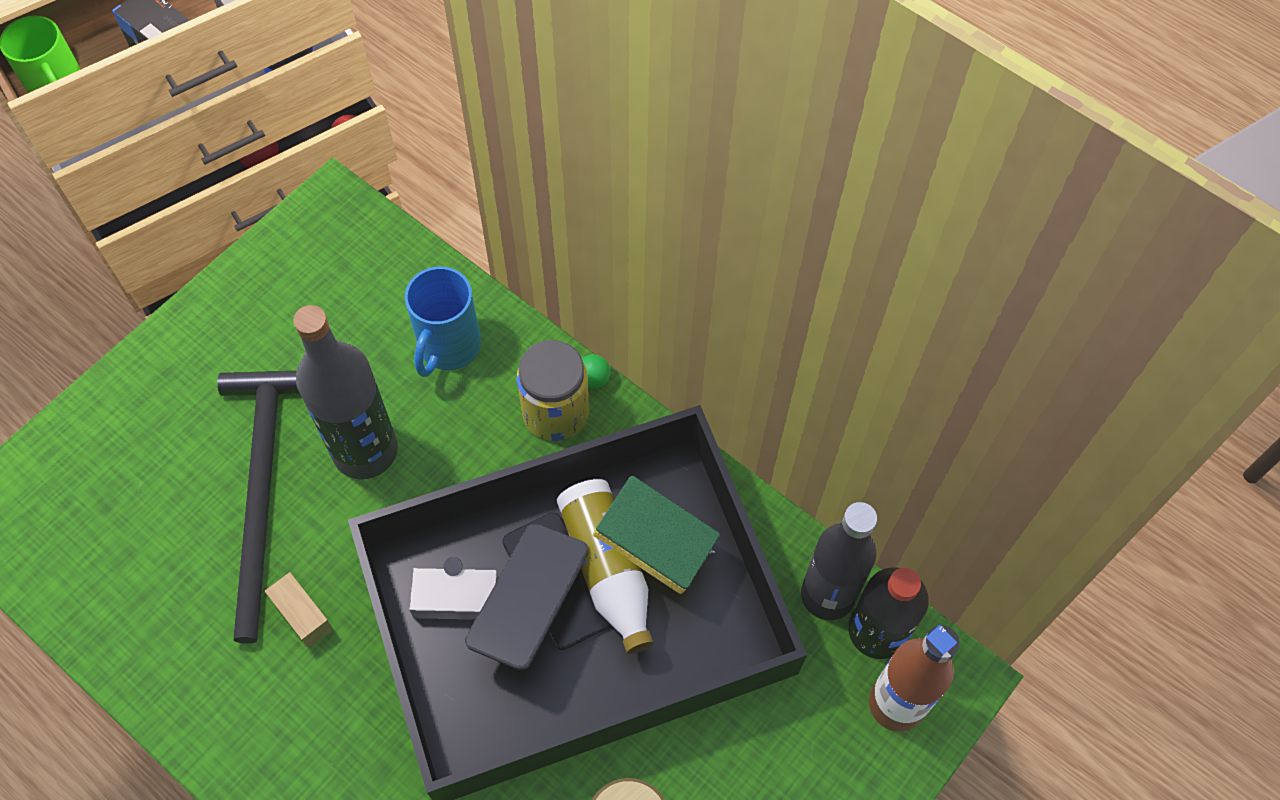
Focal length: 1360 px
Input: Estimate the camera's range to the mug at (x=437, y=304). Report lengths in meters.
Output: roughly 1.60 meters
Input: How far off is the ball at (x=596, y=371) from the phone at (x=527, y=596), in meters?
Output: roughly 0.29 meters
Input: Work out how far the phone at (x=527, y=596) is from the camera's viewpoint. Report lengths in meters.
Output: roughly 1.41 meters
Input: Quick one: depth of the jar at (x=553, y=390), in meters?
Output: roughly 1.47 meters
Input: Give an estimate of the distance between the mug at (x=437, y=304) and the jar at (x=553, y=390). Report lengths in meters.
Output: roughly 0.22 meters
